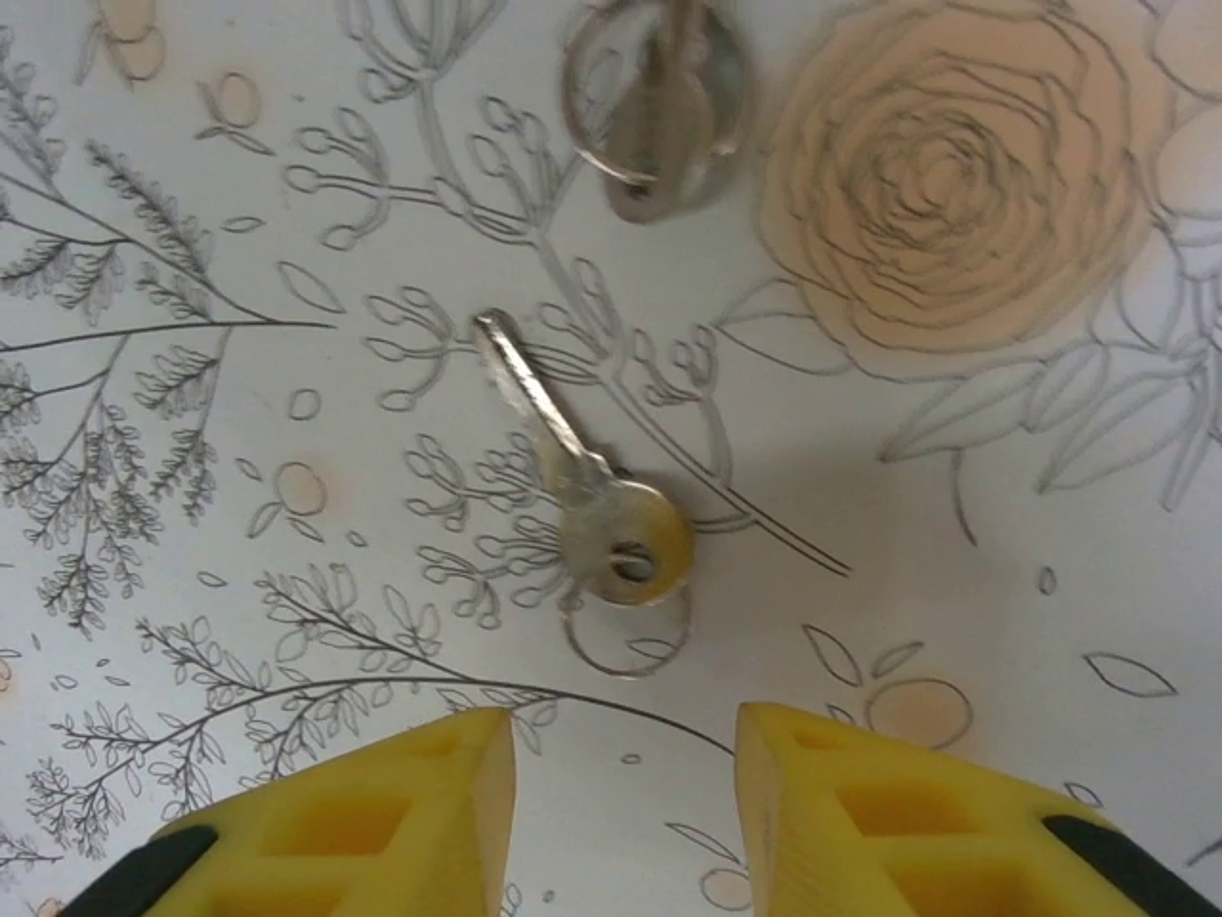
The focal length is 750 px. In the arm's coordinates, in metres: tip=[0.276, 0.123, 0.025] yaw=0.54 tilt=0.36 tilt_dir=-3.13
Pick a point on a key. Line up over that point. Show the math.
Key: pixel (625, 539)
Where the gripper would land: (654, 685)
Gap right in the picture ≈ -0.003 m
Gap up in the picture ≈ 0.022 m
Picture right, in the arm's axes = (cos(yaw), sin(yaw)) = (cos(0.54), sin(0.54)) = (0.858, 0.514)
Picture up, in the arm's axes = (-sin(yaw), cos(yaw)) = (-0.514, 0.858)
Move = gap right · picture right + gap up · picture up = -0.003 · (0.858, 0.514) + 0.022 · (-0.514, 0.858) = (-0.014, 0.017) m
New position = tip + move = (0.276, 0.123) + (-0.014, 0.017) = (0.262, 0.140) m
Length of the move = √((-0.014)² + 0.017²) = 0.022 m
Already lined up (within 0.02 m)? 0.022 ≥ 0.02, so no
